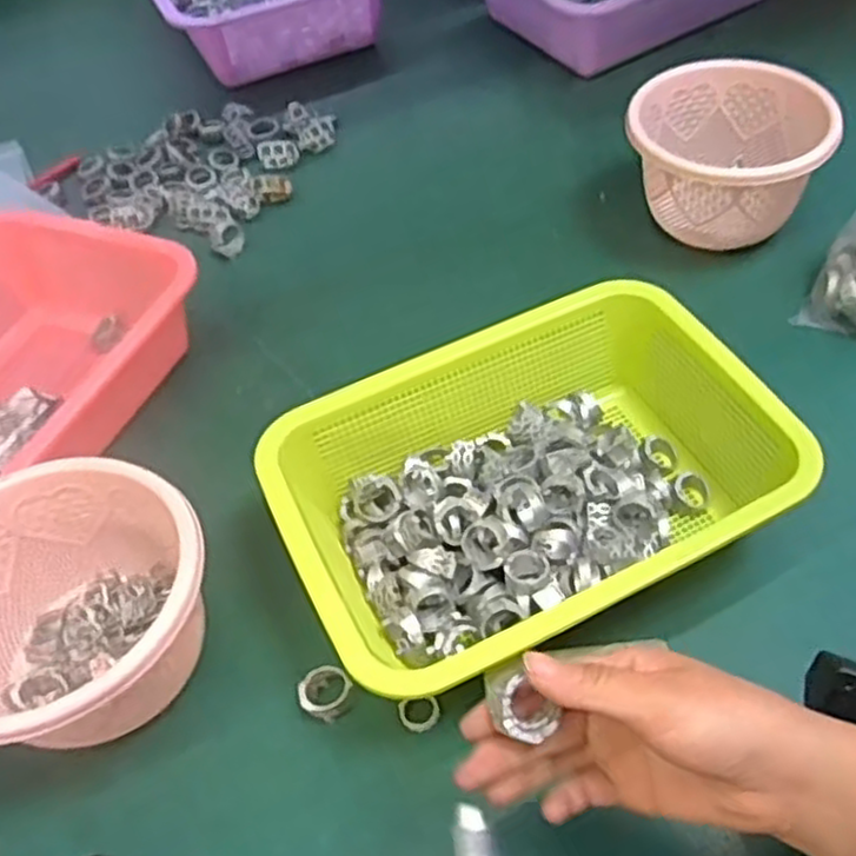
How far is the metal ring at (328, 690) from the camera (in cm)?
44.6
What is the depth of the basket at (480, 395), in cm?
48.1
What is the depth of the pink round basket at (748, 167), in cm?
64.0
